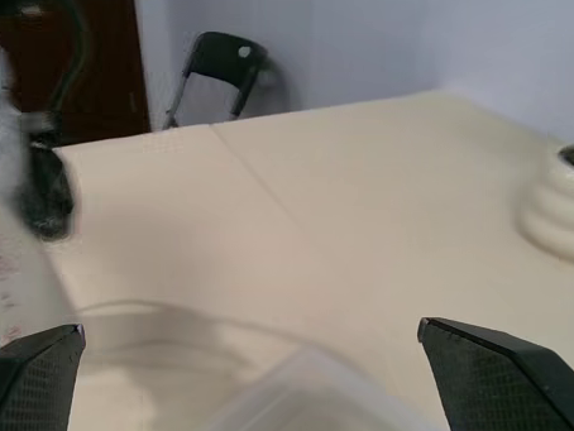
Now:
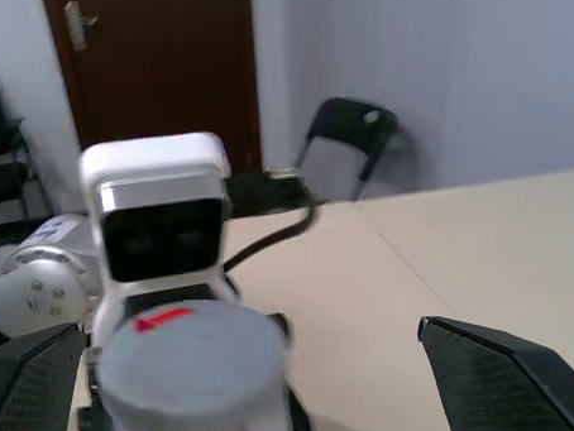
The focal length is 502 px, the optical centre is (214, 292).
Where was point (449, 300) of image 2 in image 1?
[286, 205]
